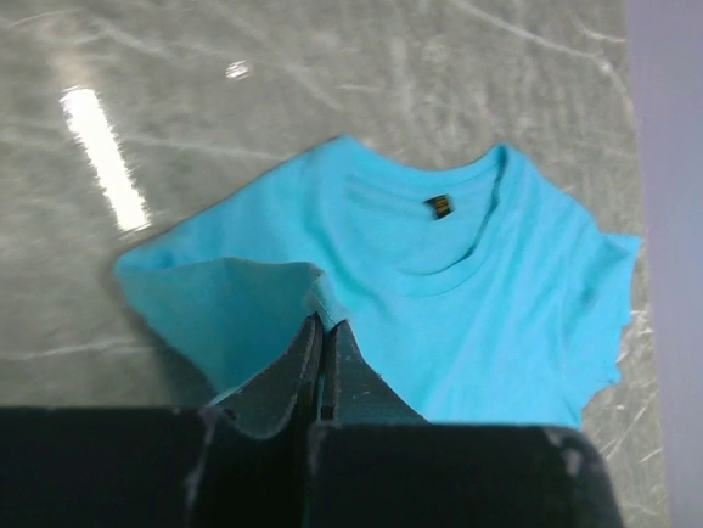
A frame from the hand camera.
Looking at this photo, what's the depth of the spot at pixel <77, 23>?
21.6 cm
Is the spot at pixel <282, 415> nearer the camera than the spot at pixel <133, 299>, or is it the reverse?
the spot at pixel <282, 415>
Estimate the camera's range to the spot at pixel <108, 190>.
22.9 cm
